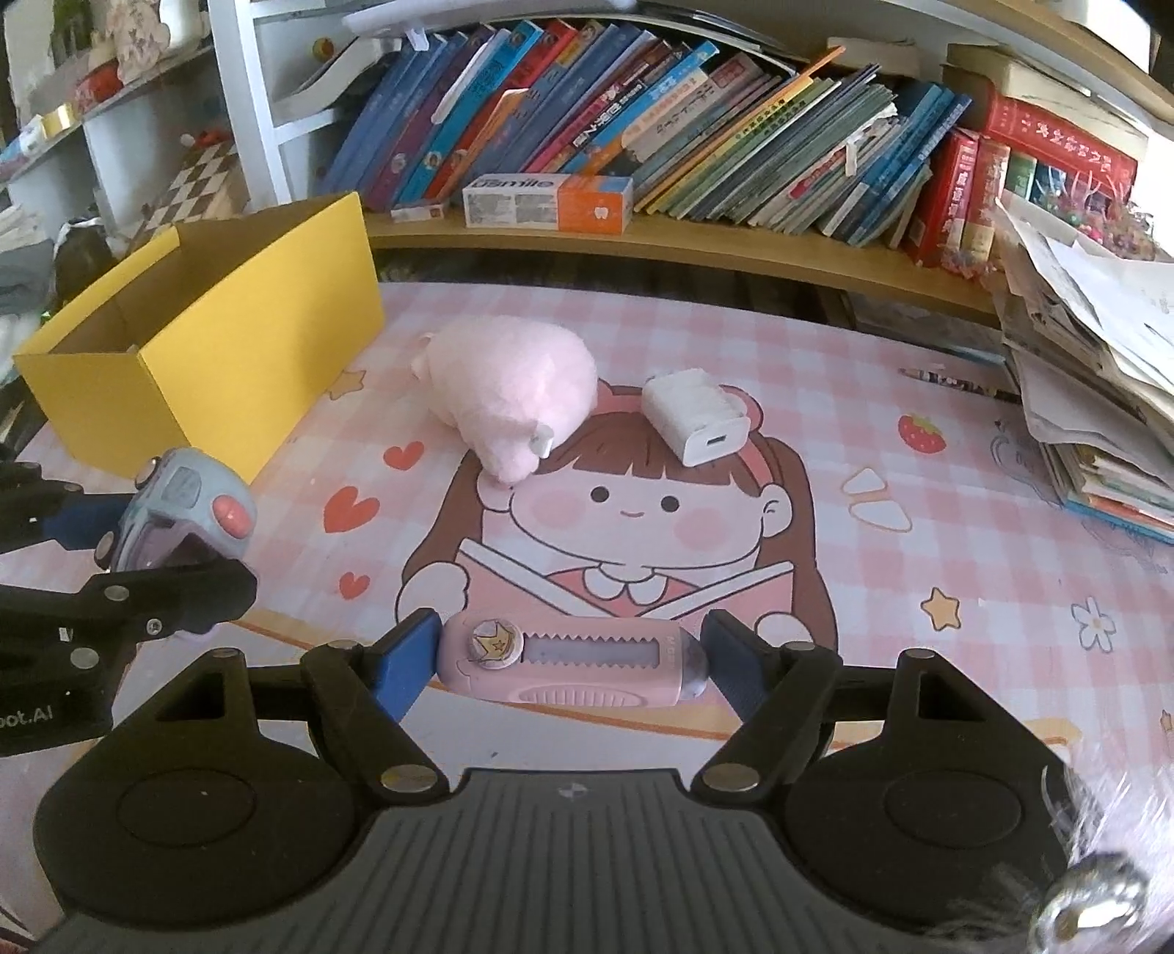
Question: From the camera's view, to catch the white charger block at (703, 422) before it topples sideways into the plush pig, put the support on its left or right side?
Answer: left

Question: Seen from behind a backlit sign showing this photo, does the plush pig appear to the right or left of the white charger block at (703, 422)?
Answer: right

